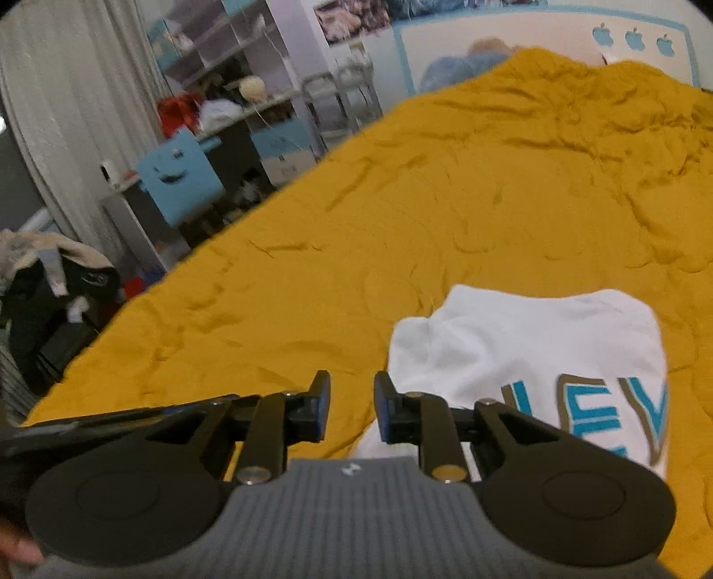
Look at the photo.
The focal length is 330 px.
(1) Do you think the blue chair at column 178, row 178 or pixel column 245, row 288 is closer to the camera?
1: pixel column 245, row 288 2: the blue chair at column 178, row 178
Solution: 1
(2) Do you think pixel column 481, row 46 or the yellow quilt at column 446, row 214 is closer to the camera?
1: pixel column 481, row 46 2: the yellow quilt at column 446, row 214
Solution: 2
(3) Do you think pixel column 501, row 207 or the small white garment at column 526, row 348 is closer to the camera?
1: the small white garment at column 526, row 348 2: pixel column 501, row 207
Solution: 1
(4) Do you think pixel column 292, row 259 or pixel column 316, row 368 is closer to the camera?
1: pixel column 316, row 368 2: pixel column 292, row 259
Solution: 1
(5) Do you think pixel column 595, row 428 or pixel column 88, row 295 is closer to the camera?
1: pixel column 88, row 295 2: pixel column 595, row 428
Solution: 2
(6) Any idea how far the blue chair at column 178, row 178 is from the small white garment at column 526, row 348?
1: 143.7 inches 2: 68.6 inches 3: 15.6 inches 4: 32.8 inches
Solution: 2
